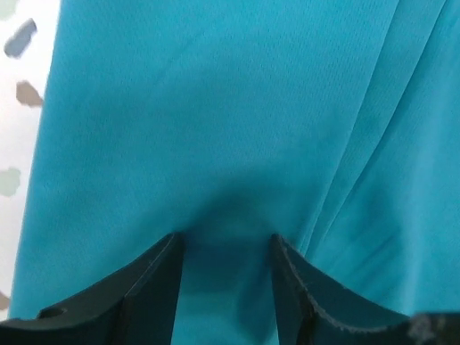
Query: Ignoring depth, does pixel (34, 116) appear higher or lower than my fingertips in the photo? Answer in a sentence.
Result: Pixel (34, 116) is higher in the photo.
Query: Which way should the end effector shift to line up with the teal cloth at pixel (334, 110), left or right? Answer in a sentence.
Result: I'm going with right.
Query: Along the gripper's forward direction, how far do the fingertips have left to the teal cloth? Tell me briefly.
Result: 2.8 cm or so.
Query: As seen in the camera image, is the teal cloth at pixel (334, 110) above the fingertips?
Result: Yes.
